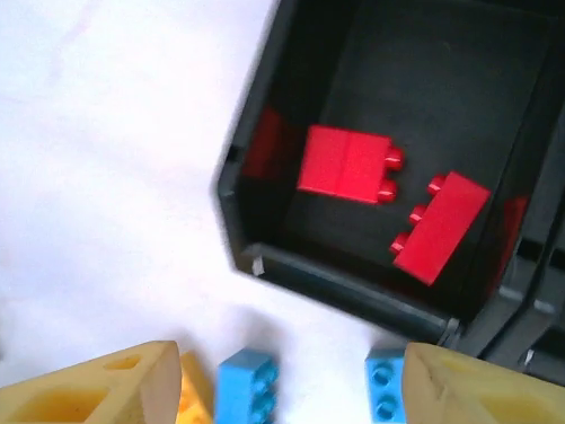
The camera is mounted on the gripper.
Tell me the distance between the camera and the long blue brick @ (243,414). Roughly is fine. Don't use digits. Answer: nine inches
Give me the depth of the black bin @ (265,267). Roughly is fine. Don't use digits. Answer: nine inches
i need the depth for the spot at pixel (120,206)
Roughly is fine. Don't use digits. Answer: eleven inches
Now determine: the spot at pixel (96,266) or the spot at pixel (397,327), which is farther from the camera? Answer: the spot at pixel (96,266)
How much further from the lens than the spot at pixel (435,17) is the spot at pixel (95,56)? Roughly is fine. Don't use digits. Answer: three inches
How far is the spot at pixel (229,124) from where the picture was taken? Roughly is fine. Don't use digits. Answer: ten inches
How far is the spot at pixel (206,95) from where the picture was taken? Roughly is fine. Don't use digits. Answer: eleven inches
